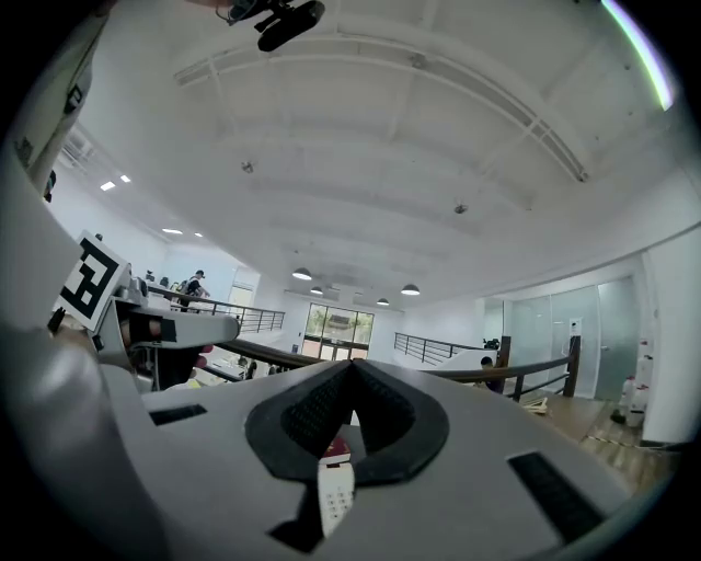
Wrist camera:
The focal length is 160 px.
**Find the depth of the surface at x=443, y=248. Round it.**
Looks like 4.2 meters.

**Camera-to-surface at x=483, y=219 range? Round it.**
The surface at x=483, y=219 sits about 2.9 meters away.

**Find the distance between the surface at x=233, y=202 and the camera. Round it.**
About 3.4 meters.

**Roughly how far is the surface at x=306, y=207 from the surface at x=297, y=295 in the actual scene? Round it.**
My estimate is 5.0 meters.

**I'm checking: the surface at x=263, y=288 further than 4 meters from the camera?**
Yes

**Is the distance from the camera to the surface at x=365, y=245 greater than the distance to the surface at x=306, y=207?**
Yes

